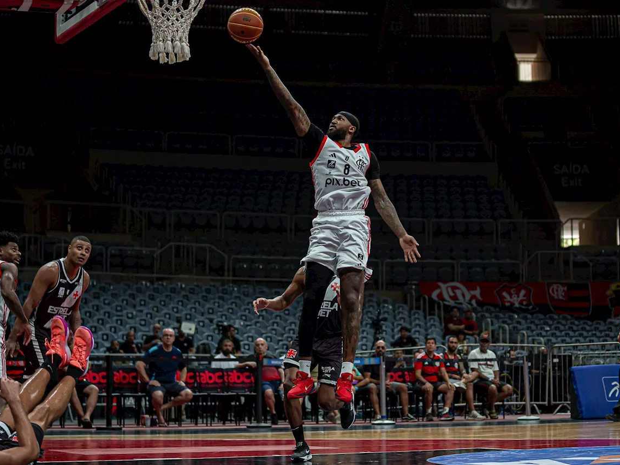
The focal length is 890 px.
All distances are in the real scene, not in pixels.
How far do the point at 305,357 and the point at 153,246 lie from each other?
18204 mm

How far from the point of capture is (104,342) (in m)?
17.5

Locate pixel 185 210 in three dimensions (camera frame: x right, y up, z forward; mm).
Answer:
(-3239, 560, 23040)

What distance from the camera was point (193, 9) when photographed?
1269cm

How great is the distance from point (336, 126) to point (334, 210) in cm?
63

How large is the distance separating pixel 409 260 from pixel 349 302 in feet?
1.85

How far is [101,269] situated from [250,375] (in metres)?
7.83

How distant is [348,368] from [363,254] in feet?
2.71

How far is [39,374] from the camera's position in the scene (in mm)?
6536

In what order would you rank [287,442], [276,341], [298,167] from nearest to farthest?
[287,442]
[276,341]
[298,167]

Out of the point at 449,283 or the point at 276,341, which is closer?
the point at 276,341

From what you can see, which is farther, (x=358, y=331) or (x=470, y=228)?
(x=470, y=228)

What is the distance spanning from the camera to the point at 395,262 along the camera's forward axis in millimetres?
24880

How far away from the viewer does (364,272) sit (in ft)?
20.9

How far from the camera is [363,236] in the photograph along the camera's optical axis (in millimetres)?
6394

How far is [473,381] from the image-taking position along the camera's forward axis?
1615 cm

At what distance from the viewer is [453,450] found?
7564mm

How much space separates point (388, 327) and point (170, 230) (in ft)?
24.2

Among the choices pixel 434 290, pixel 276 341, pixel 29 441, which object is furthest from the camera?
pixel 434 290

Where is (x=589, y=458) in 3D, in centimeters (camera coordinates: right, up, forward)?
(200, -162, 633)

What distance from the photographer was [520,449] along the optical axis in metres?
7.51

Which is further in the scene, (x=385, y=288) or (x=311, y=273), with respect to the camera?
(x=385, y=288)

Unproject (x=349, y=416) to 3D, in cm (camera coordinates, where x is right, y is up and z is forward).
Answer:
(28, -128, 617)
